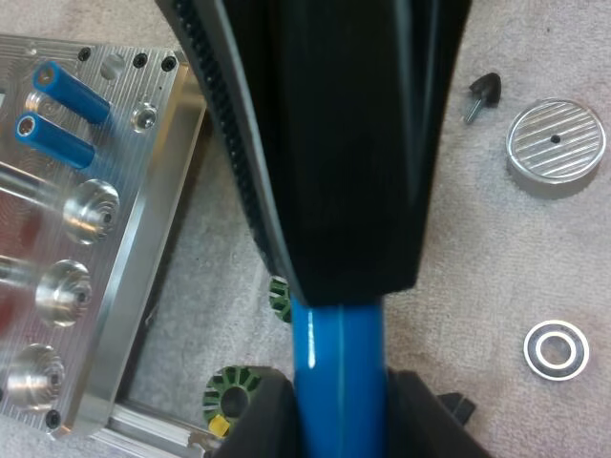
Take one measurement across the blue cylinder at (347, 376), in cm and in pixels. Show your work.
Real size ≈ 1.4 cm
Opposite edges: (295, 378), (384, 375)
Apparent size = √((384 − 295)² + (378 − 375)²) = 89 px
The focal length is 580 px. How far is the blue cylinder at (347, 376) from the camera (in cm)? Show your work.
Distance = focal length × real size / apparent size = 580 × 1.4 / 89 = 9.1 cm
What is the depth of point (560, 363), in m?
0.300
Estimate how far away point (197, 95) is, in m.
0.373
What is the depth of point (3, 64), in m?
0.406
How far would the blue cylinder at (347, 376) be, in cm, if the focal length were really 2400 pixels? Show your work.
Distance = focal length × real size / apparent size = 2400 × 1.4 / 89 = 37.8 cm
